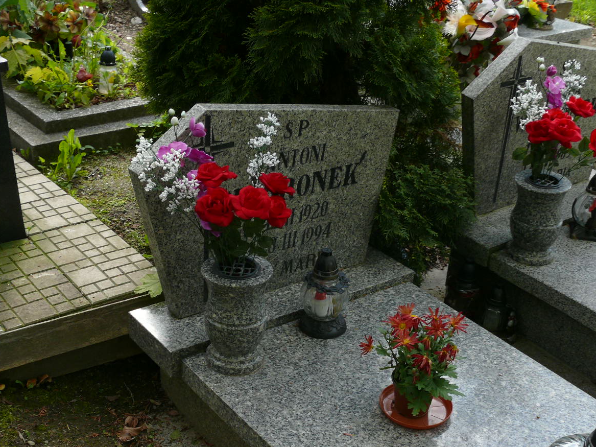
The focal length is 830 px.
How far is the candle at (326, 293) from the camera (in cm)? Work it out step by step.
Edge pixels: (328, 247), (320, 338)
True span ≈ 23.2 cm
Span in the image = sqrt((328 - 320)^2 + (338 - 247)^2) = 91 px
Distance from the camera = focal length * true span / span in the image = 830 * 23.2 / 91 = 211.6 cm
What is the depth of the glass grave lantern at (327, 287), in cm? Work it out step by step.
Edge pixels: (329, 248), (320, 339)
True span ≈ 23.1 cm
Span in the image = sqrt((329 - 320)^2 + (339 - 248)^2) = 91 px
Distance from the camera = focal length * true span / span in the image = 830 * 23.1 / 91 = 210.7 cm
